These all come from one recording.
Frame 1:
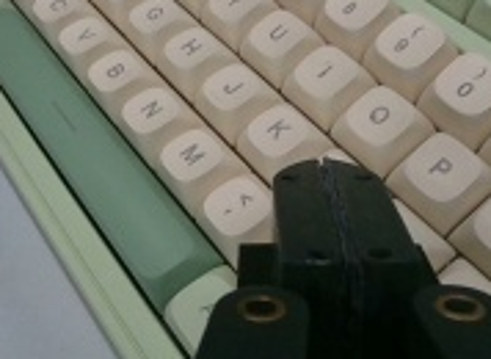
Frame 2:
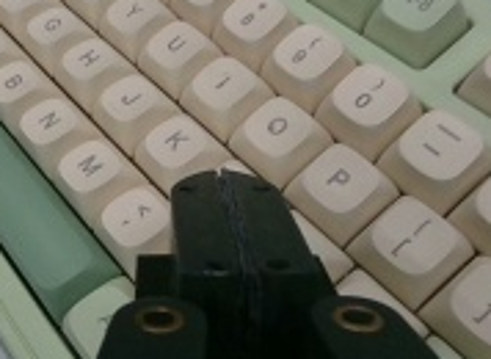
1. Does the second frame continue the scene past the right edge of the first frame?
yes
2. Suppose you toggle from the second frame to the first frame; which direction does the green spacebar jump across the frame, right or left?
right
